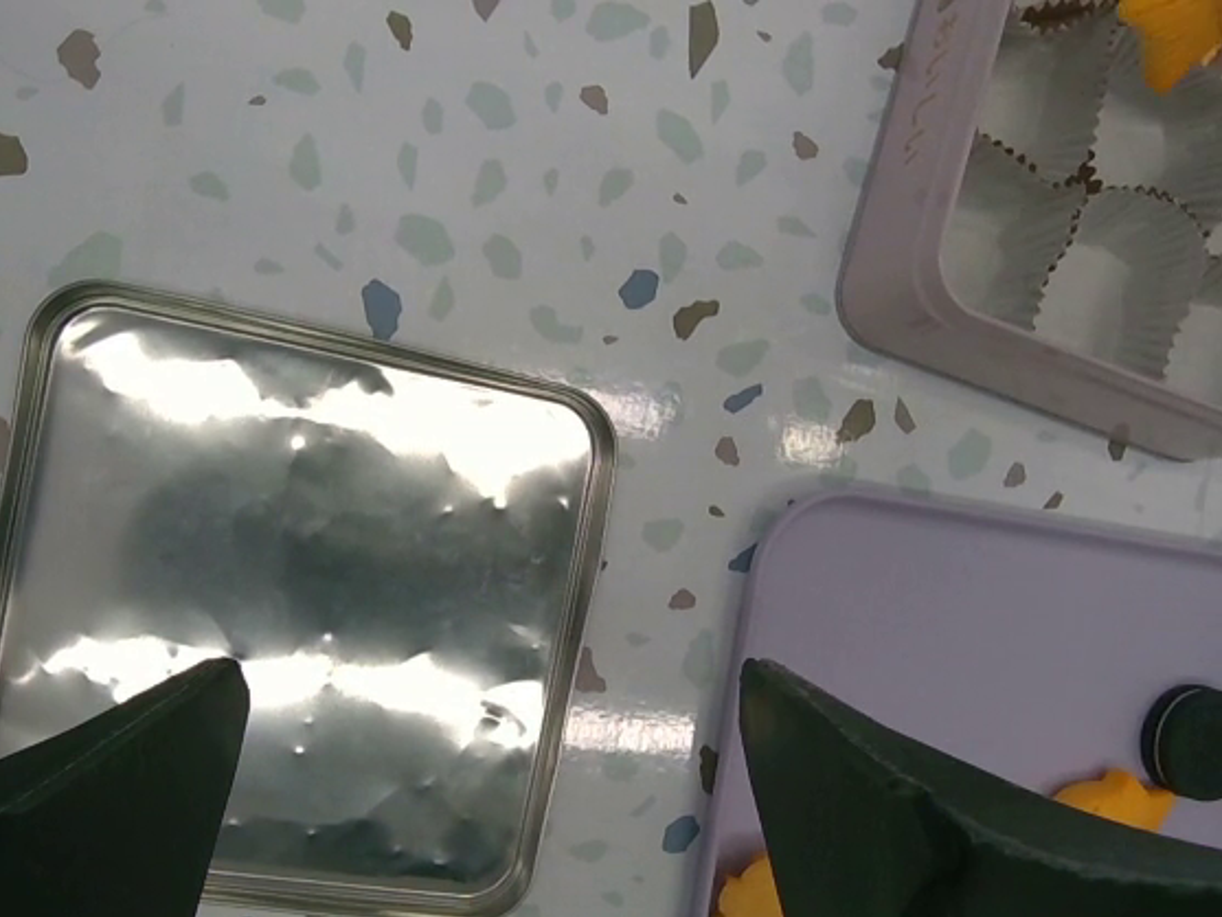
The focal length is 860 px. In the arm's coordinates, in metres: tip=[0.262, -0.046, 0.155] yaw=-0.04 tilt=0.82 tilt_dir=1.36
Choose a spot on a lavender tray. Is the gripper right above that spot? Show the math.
Lavender tray: pixel (1016, 641)
Spot straight below the gripper: (432, 592)
Offset right in the image ≈ 0.227 m
Offset up in the image ≈ -0.024 m
Image right, in the arm's axes = (cos(yaw), sin(yaw)) = (cos(-0.04), sin(-0.04)) = (0.999, -0.040)
Image up, in the arm's axes = (-sin(yaw), cos(yaw)) = (0.040, 0.999)
Move = offset right × image right + offset up × image up = 0.227 × (0.999, -0.040) + (-0.024) × (0.040, 0.999) = (0.226, -0.033) m
Target = tip + move = (0.262, -0.046) + (0.226, -0.033) = (0.488, -0.079) m
Distance to move = √(0.226² + (-0.033)²) = 0.228 m
Lined up (within 0.02 m)? 0.228 ≥ 0.02, so no
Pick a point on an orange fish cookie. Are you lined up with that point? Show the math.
Orange fish cookie: pixel (1168, 49)
Spot straight below the gripper: (432, 592)
Offset right in the image ≈ 0.261 m
Offset up in the image ≈ 0.194 m
Image right, in the arm's axes = (cos(yaw), sin(yaw)) = (cos(-0.04), sin(-0.04)) = (0.999, -0.040)
Image up, in the arm's axes = (-sin(yaw), cos(yaw)) = (0.040, 0.999)
Move = offset right × image right + offset up × image up = 0.261 × (0.999, -0.040) + 0.194 × (0.040, 0.999) = (0.268, 0.183) m
Target = tip + move = (0.262, -0.046) + (0.268, 0.183) = (0.530, 0.137) m
Distance to move = √(0.268² + 0.183²) = 0.325 m
Lined up (within 0.02 m)? 0.325 ≥ 0.02, so no
